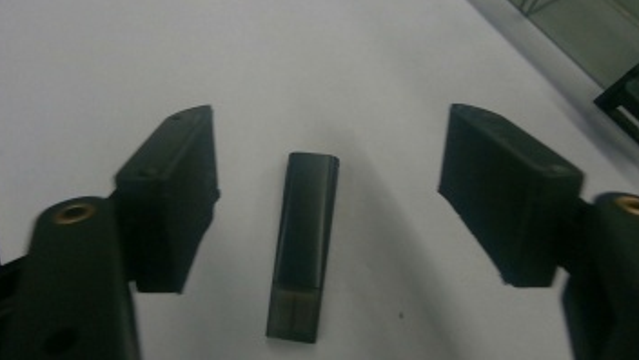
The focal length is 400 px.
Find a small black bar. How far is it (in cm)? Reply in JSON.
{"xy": [304, 244], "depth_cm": 12.8}
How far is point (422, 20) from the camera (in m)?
0.169
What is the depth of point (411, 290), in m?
0.127
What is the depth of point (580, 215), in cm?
7.0
